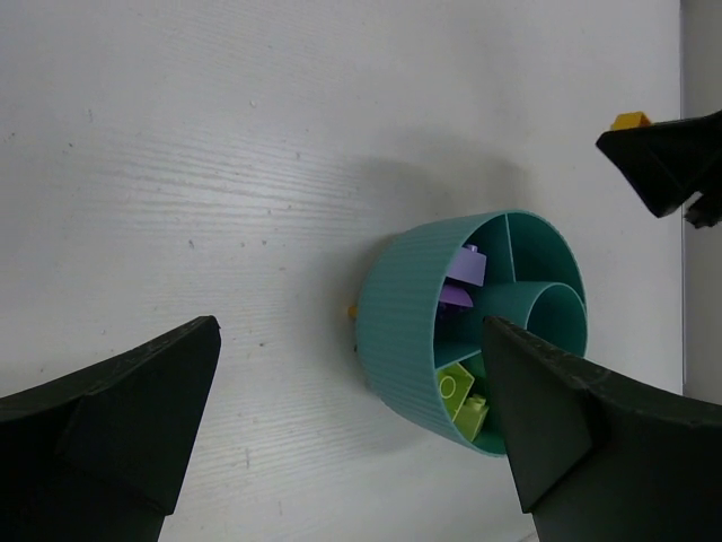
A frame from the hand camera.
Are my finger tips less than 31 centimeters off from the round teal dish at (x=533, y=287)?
Yes.
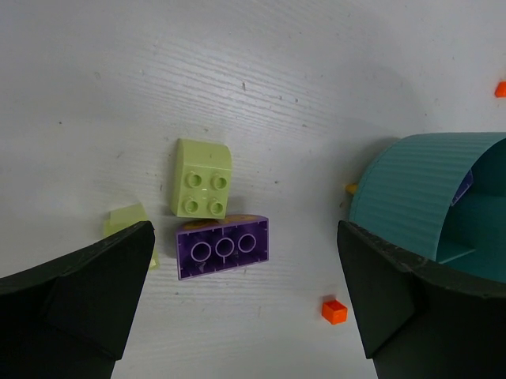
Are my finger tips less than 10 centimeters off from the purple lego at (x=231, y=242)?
Yes.
